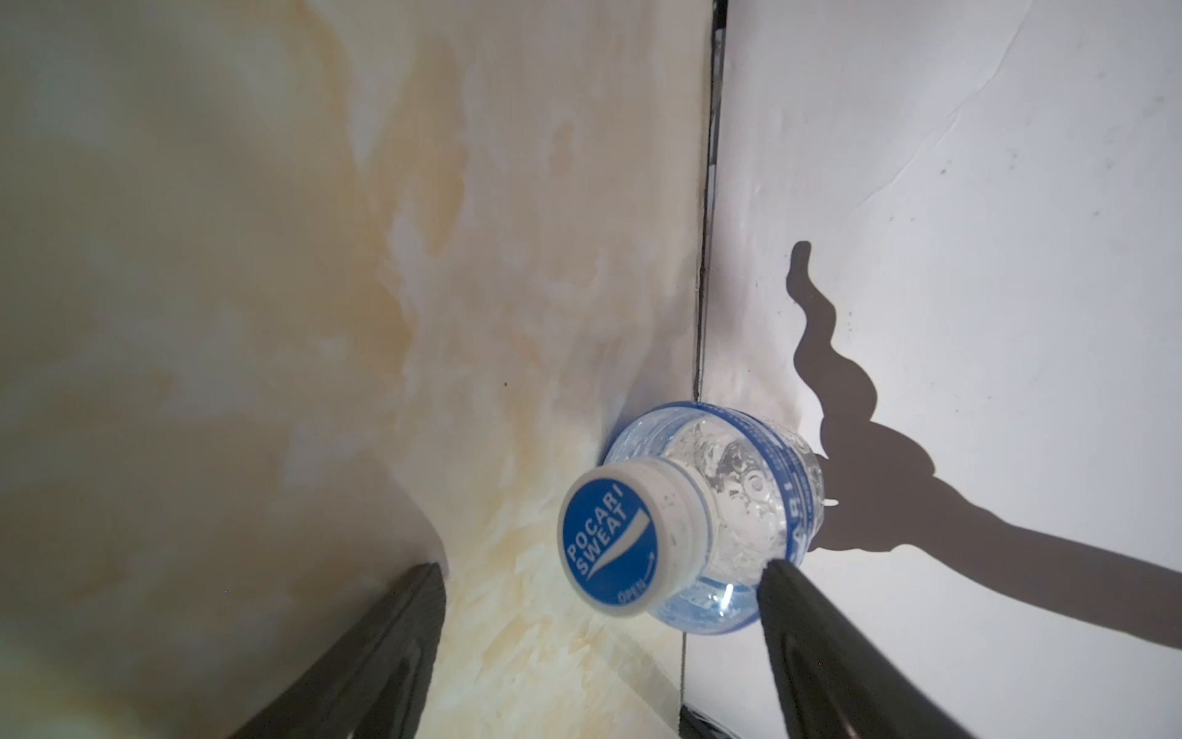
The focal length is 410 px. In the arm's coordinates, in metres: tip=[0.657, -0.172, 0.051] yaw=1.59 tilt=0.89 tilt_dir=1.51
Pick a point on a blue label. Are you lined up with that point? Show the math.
Blue label: pixel (609, 532)
Where the gripper would land if it went straight down: (594, 590)
Error right in the picture ≈ 0.007 m
Error up in the picture ≈ 0.011 m
Picture right, in the arm's axes = (cos(yaw), sin(yaw)) = (cos(1.59), sin(1.59)) = (-0.019, 1.000)
Picture up, in the arm's axes = (-sin(yaw), cos(yaw)) = (-1.000, -0.019)
Move = error right · picture right + error up · picture up = 0.007 · (-0.019, 1.000) + 0.011 · (-1.000, -0.019) = (-0.011, 0.007) m
Target = tip + move = (0.657, -0.172) + (-0.011, 0.007) = (0.646, -0.165) m
Distance to move = √((-0.011)² + 0.007²) = 0.013 m
Lined up (within 0.02 m)? 0.013 < 0.02, so yes
